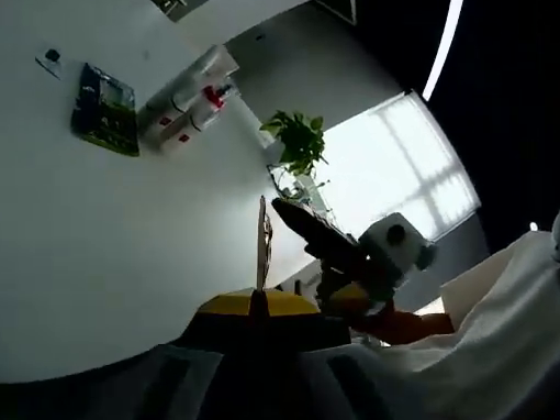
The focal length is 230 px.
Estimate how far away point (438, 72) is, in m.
1.515
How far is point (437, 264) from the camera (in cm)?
193.1
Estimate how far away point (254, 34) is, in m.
3.233
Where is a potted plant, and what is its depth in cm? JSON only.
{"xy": [298, 148], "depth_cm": 119.0}
